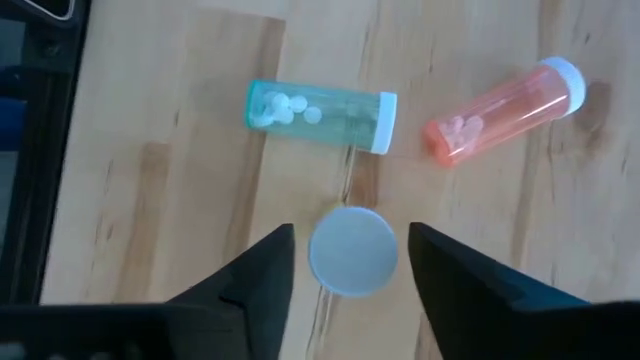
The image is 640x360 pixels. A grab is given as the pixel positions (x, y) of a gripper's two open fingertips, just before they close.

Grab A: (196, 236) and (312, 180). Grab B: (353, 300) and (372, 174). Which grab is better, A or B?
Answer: B

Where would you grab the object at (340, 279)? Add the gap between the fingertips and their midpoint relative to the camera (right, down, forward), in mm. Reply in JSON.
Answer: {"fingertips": [[286, 259], [405, 211]], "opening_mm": 49, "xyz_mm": [7, 21, 125]}

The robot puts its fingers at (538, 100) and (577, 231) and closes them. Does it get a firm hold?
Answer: No

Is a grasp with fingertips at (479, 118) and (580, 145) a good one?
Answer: No

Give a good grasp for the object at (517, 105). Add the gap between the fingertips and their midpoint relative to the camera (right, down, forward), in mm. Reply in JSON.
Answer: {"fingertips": [[475, 103], [601, 92]], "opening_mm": 60, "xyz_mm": [98, -39, 150]}

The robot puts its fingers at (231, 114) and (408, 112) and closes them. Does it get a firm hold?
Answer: Yes

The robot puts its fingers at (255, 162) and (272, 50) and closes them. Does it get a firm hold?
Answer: Yes

